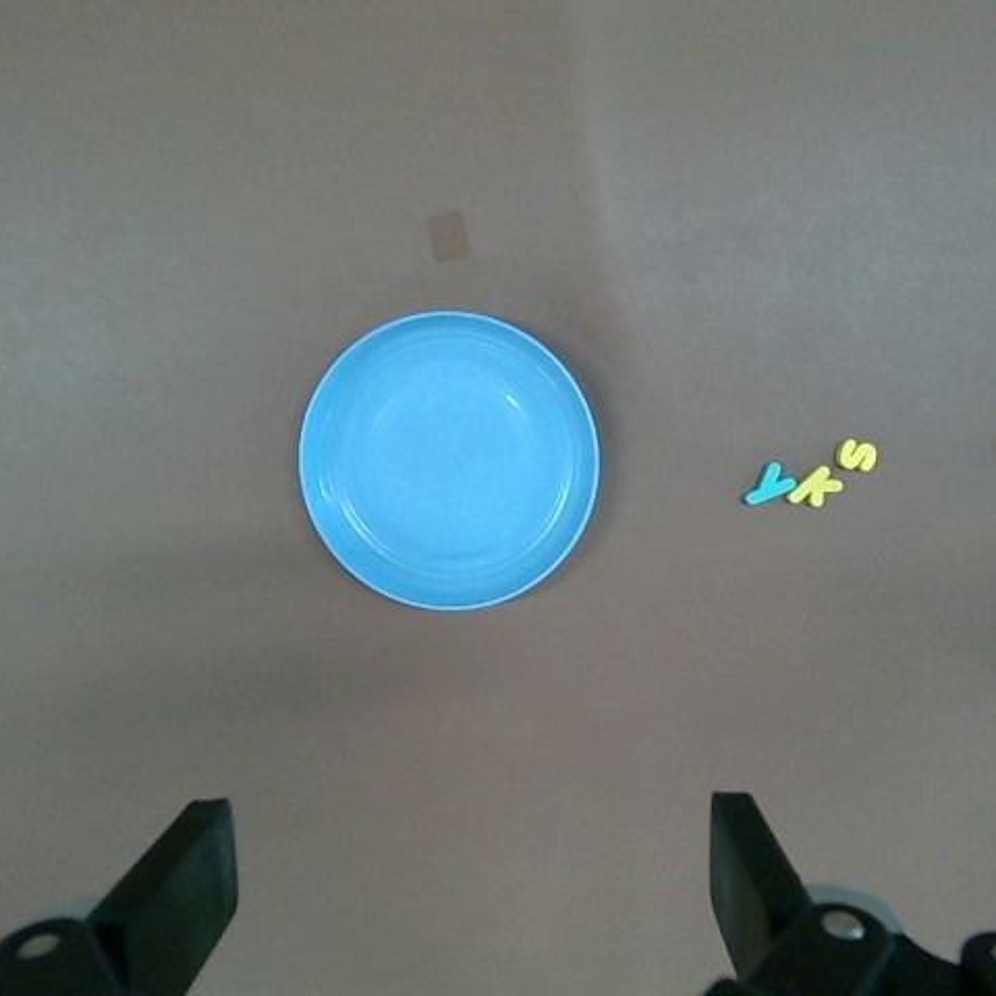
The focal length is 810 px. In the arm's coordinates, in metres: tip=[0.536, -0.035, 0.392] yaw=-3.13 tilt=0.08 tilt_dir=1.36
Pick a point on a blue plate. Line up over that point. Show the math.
Blue plate: at (449, 445)
Spot straight below the gripper: (522, 503)
Offset right in the picture ≈ -0.049 m
Offset up in the picture ≈ 0.041 m
Picture right, in the arm's axes = (cos(yaw), sin(yaw)) = (cos(-3.13), sin(-3.13)) = (-1.000, -0.012)
Picture up, in the arm's axes = (-sin(yaw), cos(yaw)) = (0.012, -1.000)
Move = offset right × picture right + offset up × picture up = -0.049 × (-1.000, -0.012) + 0.041 × (0.012, -1.000) = (0.049, -0.040) m
Goal = tip + move = (0.536, -0.035) + (0.049, -0.040) = (0.585, -0.075) m
Distance to move = √(0.049² + (-0.040)²) = 0.063 m
Lined up to begin with (within 0.02 m)? 0.063 ≥ 0.02, so no
